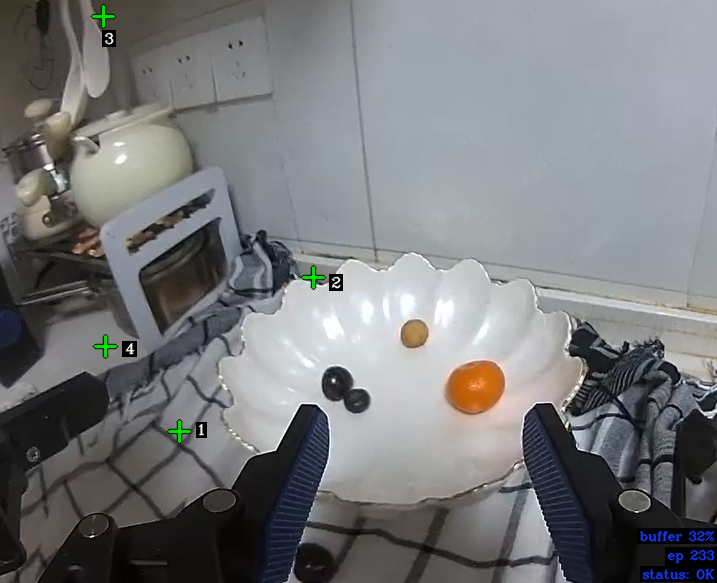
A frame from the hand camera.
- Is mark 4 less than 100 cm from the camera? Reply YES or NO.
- YES
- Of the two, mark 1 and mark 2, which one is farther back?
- mark 2
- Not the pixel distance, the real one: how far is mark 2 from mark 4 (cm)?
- 29.7 cm
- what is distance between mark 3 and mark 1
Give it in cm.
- 61.0 cm
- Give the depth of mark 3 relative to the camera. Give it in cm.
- 52.1 cm
